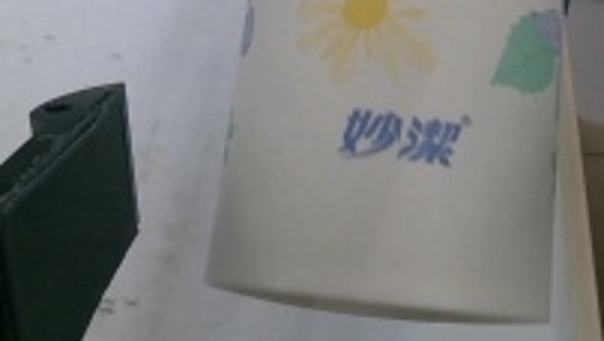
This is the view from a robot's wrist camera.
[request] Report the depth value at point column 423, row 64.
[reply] 94 millimeters.
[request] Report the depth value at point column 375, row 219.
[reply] 93 millimeters.
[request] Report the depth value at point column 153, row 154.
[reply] 261 millimeters.
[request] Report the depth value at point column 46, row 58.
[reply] 283 millimeters.
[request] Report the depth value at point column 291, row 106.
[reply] 98 millimeters.
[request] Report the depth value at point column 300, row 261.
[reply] 94 millimeters.
